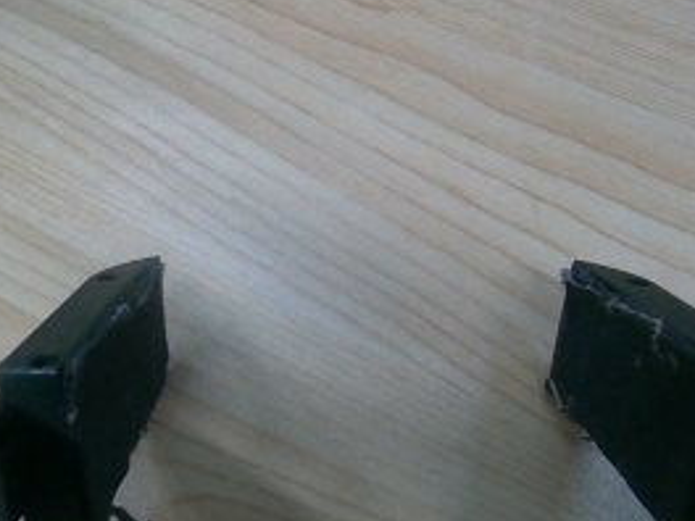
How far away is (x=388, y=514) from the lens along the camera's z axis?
0.093 metres

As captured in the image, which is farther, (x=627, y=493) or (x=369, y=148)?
(x=369, y=148)

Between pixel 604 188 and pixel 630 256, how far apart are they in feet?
0.057

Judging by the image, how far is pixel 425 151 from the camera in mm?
131

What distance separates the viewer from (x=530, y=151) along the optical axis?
134mm

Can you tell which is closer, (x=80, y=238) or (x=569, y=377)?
(x=569, y=377)

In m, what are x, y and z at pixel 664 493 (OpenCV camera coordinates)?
(0.037, 0.028, 0.069)

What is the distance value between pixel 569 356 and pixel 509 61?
0.087m

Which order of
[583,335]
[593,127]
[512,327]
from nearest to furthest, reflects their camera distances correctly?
1. [583,335]
2. [512,327]
3. [593,127]

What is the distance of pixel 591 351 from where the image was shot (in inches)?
3.30

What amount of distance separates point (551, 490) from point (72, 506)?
0.245ft

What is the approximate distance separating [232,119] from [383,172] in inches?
1.46

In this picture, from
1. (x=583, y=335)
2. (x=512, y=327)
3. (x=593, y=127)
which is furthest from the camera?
(x=593, y=127)

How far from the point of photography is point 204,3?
15.2cm

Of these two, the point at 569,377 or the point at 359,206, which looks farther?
the point at 359,206

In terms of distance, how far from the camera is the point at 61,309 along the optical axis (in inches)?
2.81

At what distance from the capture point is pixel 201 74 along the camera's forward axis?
0.139m

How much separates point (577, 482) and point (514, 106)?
0.085 meters

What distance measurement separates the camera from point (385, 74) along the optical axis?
0.469 ft

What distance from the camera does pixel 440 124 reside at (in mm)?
136

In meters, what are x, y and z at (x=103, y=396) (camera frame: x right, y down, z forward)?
(-0.029, 0.016, 0.066)

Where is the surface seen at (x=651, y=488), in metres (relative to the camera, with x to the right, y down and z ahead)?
(0.037, 0.028, 0.072)
